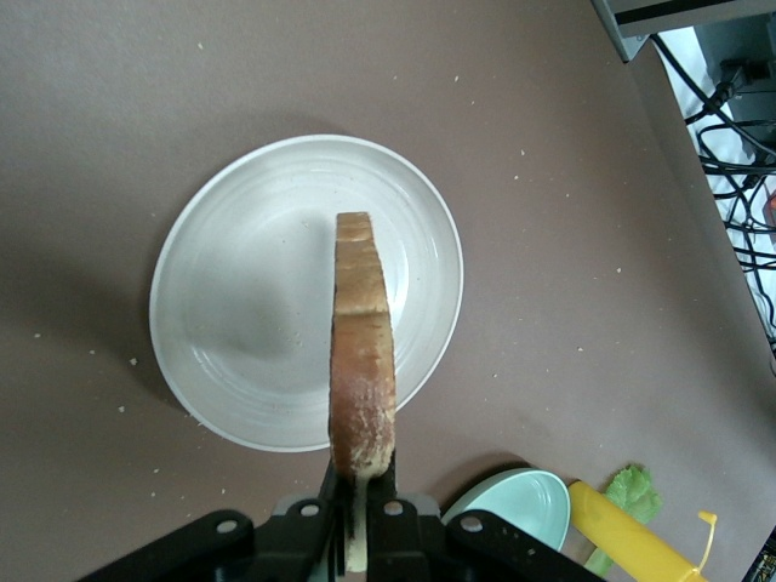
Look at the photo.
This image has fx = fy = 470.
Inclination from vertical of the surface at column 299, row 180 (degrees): 76
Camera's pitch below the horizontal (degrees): 55
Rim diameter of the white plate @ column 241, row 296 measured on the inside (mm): 187
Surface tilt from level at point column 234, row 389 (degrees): 15
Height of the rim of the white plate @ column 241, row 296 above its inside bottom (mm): 17
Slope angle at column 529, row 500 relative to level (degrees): 19
